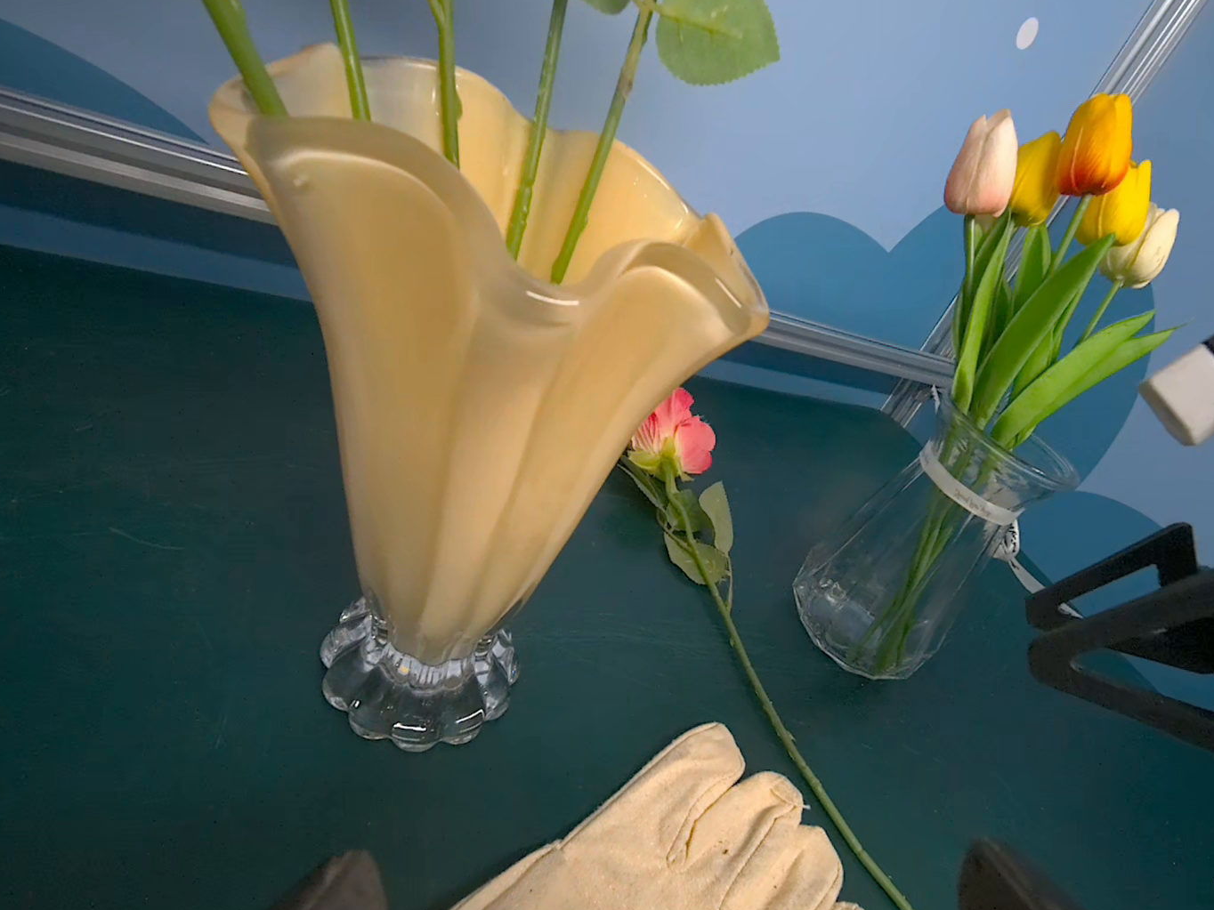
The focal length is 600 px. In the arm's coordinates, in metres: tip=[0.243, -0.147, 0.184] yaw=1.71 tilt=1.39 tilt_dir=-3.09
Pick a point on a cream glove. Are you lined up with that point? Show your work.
Cream glove: at (680, 903)
Going straight down, the gripper lands: below the picture
Offset right in the picture ≈ 0.076 m
Offset up in the picture ≈ 0.060 m
Picture right, in the arm's axes = (cos(yaw), sin(yaw)) = (cos(1.71), sin(1.71)) = (-0.139, 0.990)
Picture up, in the arm's axes = (-sin(yaw), cos(yaw)) = (-0.990, -0.139)
Move = offset right × picture right + offset up × picture up = 0.076 × (-0.139, 0.990) + 0.060 × (-0.990, -0.139) = (-0.070, 0.067) m
Goal = tip + move = (0.243, -0.147) + (-0.070, 0.067) = (0.173, -0.080) m
Length of the move = √((-0.070)² + 0.067²) = 0.097 m
Lined up (within 0.02 m)? 0.097 ≥ 0.02, so no
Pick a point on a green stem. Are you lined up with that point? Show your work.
Green stem: at (520, 198)
Going straight down, the gripper lands: below the picture
Offset right in the picture ≈ -0.069 m
Offset up in the picture ≈ 0.189 m
Picture right, in the arm's axes = (cos(yaw), sin(yaw)) = (cos(1.71), sin(1.71)) = (-0.139, 0.990)
Picture up, in the arm's axes = (-sin(yaw), cos(yaw)) = (-0.990, -0.139)
Move = offset right × picture right + offset up × picture up = -0.069 × (-0.139, 0.990) + 0.189 × (-0.990, -0.139) = (-0.178, -0.095) m
Goal = tip + move = (0.243, -0.147) + (-0.178, -0.095) = (0.065, -0.242) m
Length of the move = √((-0.178)² + (-0.095)²) = 0.202 m
Lined up (within 0.02 m)? 0.202 ≥ 0.02, so no
